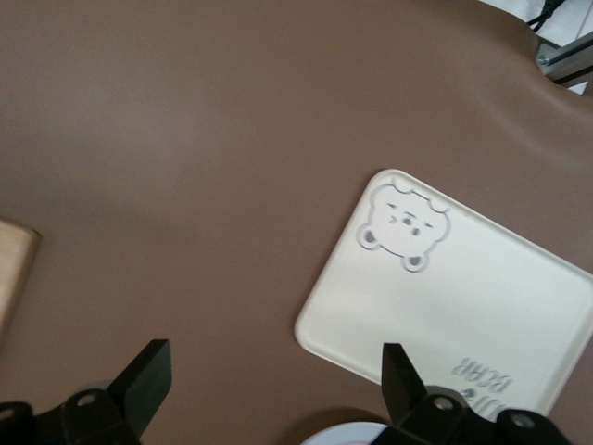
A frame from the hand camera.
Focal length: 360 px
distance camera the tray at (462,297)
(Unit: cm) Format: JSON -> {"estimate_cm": 48.8}
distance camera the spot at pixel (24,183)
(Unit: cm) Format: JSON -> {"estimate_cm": 44.5}
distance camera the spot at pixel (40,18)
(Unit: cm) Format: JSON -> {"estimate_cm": 43.2}
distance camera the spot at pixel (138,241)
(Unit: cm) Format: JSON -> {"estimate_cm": 46.0}
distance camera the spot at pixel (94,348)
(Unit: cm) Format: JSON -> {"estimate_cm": 46.5}
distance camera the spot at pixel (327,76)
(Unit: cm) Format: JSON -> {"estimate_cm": 46.0}
